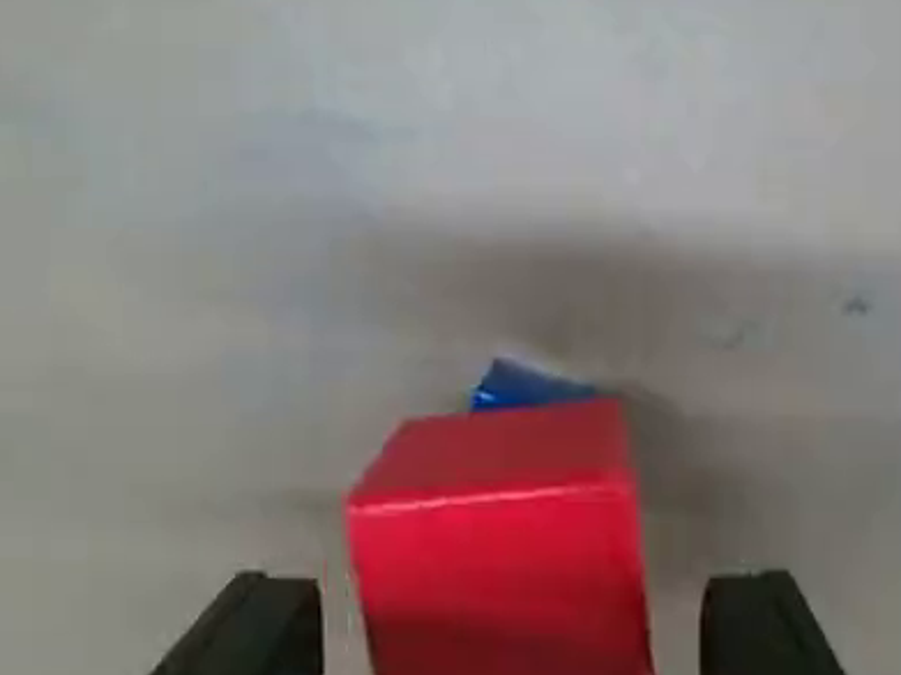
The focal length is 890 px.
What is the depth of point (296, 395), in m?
0.255
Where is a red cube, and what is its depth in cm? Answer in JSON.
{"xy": [510, 634], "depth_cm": 14.9}
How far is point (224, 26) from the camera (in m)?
0.240
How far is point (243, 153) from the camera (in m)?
0.245
